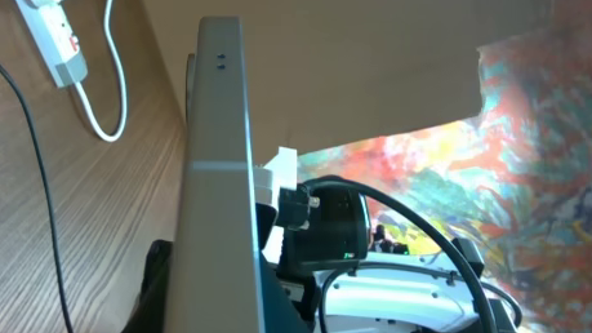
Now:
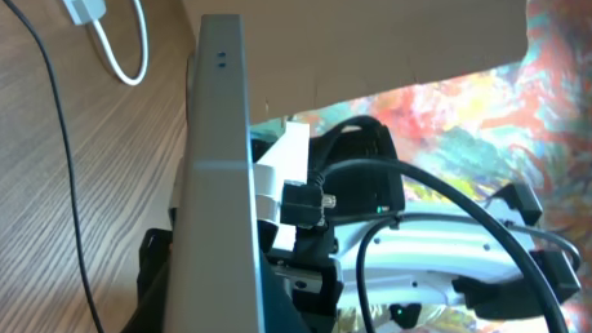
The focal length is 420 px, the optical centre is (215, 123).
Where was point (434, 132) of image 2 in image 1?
[405, 173]
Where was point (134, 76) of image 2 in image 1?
[113, 133]
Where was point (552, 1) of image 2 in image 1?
[508, 52]
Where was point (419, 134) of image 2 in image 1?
[392, 176]
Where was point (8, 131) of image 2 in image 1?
out of view
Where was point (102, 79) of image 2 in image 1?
[81, 138]
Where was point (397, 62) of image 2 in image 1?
[365, 115]
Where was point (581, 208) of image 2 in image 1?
[546, 248]
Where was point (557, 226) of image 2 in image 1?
[526, 266]
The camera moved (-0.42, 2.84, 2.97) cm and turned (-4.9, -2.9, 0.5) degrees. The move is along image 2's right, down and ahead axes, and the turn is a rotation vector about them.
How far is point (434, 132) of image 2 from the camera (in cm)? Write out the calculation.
Same point in image 1: (405, 173)
Lens distortion: small
Corrected for the turn = (405, 173) rotated by (4.9, 2.9, -0.5) degrees = (430, 136)
Shift in x = 430 - 434 = -4 px, too small to triangulate
Estimated depth ≈ 237.1 cm
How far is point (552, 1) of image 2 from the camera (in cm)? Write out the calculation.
Same point in image 1: (508, 52)
Lens distortion: too large to triangulate
Estimated depth ≈ 203.6 cm
